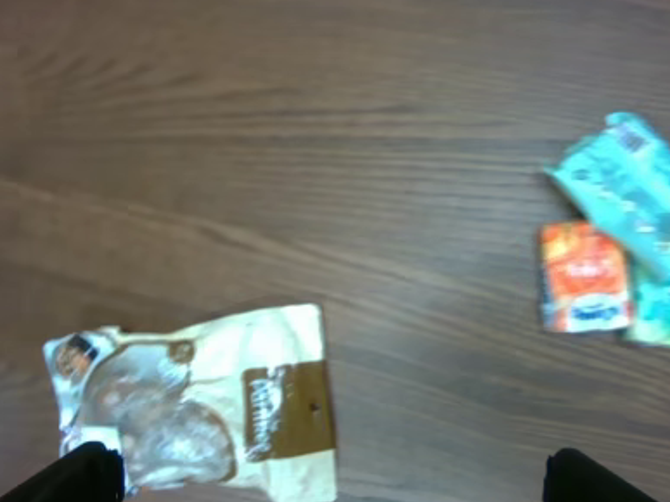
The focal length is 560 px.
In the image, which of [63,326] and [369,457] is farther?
[63,326]

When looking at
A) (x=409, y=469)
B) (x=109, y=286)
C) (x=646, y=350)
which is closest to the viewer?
(x=646, y=350)

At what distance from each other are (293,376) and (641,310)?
24.7 cm

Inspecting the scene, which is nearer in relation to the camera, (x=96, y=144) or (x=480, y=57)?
(x=480, y=57)

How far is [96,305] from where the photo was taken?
0.49 m

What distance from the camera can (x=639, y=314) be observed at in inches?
14.21

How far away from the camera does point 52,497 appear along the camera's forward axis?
73 millimetres

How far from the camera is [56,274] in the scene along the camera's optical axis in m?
0.50

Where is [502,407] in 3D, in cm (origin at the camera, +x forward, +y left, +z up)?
(40.6, -12.3, -11.5)

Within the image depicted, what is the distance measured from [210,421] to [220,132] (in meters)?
0.23

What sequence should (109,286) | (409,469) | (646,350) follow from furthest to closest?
(109,286) > (409,469) > (646,350)

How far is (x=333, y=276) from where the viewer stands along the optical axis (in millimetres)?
441

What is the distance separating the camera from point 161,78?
487 mm

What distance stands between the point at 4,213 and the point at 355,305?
33.6cm

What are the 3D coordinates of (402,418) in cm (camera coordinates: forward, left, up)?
(42.2, -5.2, -12.7)

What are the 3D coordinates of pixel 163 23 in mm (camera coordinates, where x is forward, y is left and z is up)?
(490, 147, 195)

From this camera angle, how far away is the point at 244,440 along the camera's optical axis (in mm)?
418

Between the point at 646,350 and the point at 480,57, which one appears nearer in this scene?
the point at 646,350

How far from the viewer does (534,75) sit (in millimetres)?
416

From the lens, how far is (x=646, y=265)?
13.67 inches

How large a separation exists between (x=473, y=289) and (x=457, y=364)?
0.186 feet

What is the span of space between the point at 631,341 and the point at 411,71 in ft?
0.83

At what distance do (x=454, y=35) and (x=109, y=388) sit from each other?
0.39m
